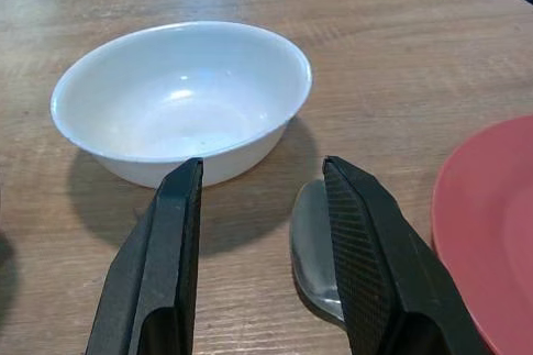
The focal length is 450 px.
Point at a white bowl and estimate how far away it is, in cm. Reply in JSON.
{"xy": [184, 93], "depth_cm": 32.6}
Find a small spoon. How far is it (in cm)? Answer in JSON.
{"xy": [314, 241], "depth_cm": 20.0}
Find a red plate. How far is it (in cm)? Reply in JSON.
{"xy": [507, 230], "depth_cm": 21.3}
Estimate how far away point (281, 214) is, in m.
0.241
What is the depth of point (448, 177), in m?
0.226
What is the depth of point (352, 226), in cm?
8.6
